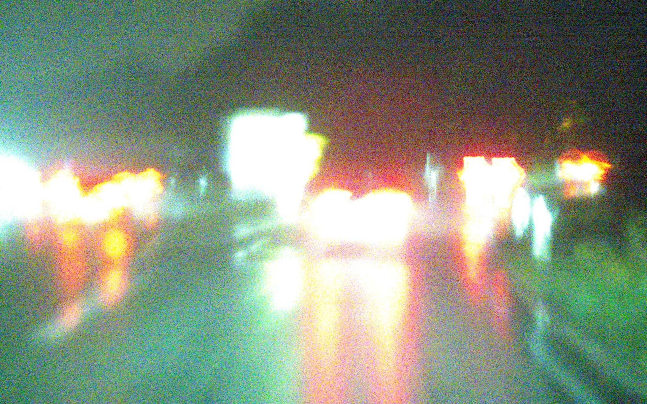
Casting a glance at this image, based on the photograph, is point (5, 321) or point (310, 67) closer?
point (5, 321)

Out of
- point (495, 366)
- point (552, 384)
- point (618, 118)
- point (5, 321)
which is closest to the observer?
point (552, 384)

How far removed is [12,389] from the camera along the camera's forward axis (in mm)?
7778

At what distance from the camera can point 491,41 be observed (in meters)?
68.5

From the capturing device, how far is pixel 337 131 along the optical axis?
42.1 meters

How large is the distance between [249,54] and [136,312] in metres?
30.0

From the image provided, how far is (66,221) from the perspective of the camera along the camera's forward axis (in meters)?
31.0

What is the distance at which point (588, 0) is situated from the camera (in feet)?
66.2

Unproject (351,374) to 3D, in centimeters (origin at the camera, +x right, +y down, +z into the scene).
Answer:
(23, 131, 861)

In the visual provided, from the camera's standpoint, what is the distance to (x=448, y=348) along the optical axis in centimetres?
986

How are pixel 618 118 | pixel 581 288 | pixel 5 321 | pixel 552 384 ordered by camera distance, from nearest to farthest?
pixel 552 384 → pixel 5 321 → pixel 581 288 → pixel 618 118

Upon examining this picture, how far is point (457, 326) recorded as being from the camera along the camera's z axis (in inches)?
454

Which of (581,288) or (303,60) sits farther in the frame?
(303,60)

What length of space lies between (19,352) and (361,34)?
1310 inches

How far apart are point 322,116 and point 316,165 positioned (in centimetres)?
177

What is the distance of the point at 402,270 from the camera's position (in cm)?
2102

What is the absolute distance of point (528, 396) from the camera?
7.93m

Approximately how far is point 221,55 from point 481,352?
32919 millimetres

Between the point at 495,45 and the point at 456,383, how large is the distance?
6154 centimetres

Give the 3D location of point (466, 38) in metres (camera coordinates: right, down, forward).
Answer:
(8.66, -9.41, 68.65)

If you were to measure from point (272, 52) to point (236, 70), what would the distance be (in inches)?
58.4

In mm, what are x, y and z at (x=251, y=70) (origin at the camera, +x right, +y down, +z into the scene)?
(-2549, -4585, 41898)

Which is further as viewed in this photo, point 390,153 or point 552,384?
point 390,153
